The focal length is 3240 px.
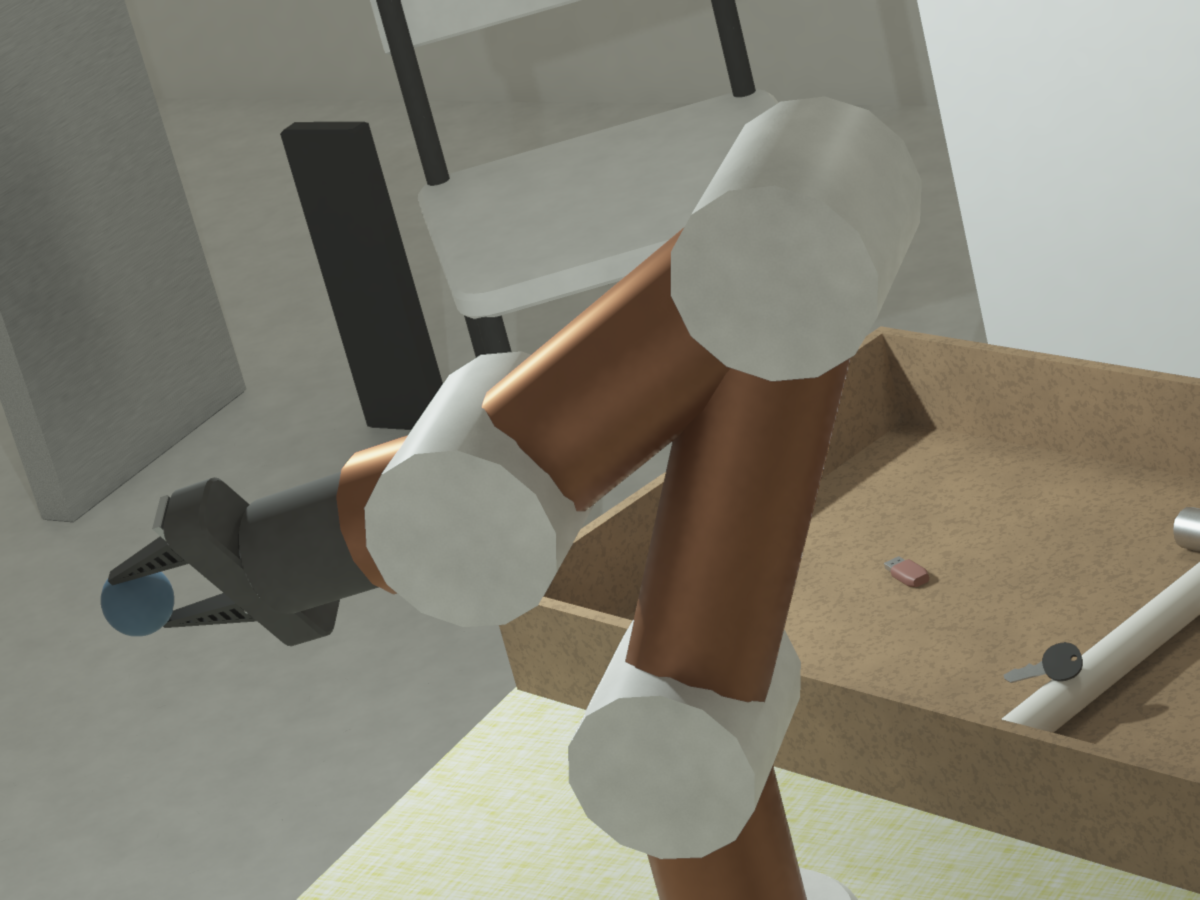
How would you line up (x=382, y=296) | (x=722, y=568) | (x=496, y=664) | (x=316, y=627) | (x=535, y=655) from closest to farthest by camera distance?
(x=722, y=568), (x=316, y=627), (x=535, y=655), (x=496, y=664), (x=382, y=296)

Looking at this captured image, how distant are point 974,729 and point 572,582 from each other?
40.2cm

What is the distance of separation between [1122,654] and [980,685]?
0.094 meters

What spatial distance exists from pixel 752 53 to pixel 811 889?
3506 millimetres

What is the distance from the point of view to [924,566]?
2.145 meters

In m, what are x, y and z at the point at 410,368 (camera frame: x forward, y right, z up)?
(4.313, -0.252, 0.108)

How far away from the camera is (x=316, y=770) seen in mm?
3596

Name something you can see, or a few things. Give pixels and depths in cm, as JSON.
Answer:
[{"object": "plug", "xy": [907, 572], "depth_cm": 212.4}, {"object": "key", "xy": [1051, 665], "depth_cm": 192.6}]

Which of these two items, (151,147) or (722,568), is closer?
(722,568)

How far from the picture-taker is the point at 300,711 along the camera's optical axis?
3729 mm

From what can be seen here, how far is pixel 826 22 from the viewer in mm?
5056

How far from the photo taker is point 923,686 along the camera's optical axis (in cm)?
200.6

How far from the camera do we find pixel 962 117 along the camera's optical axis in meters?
2.580

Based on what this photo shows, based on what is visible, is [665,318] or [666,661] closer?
[665,318]

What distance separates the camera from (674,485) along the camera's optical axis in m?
1.604

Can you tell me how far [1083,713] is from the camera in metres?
1.933

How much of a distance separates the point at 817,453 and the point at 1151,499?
62.6 centimetres

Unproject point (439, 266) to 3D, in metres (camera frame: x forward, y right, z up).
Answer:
(4.900, -0.242, 0.277)
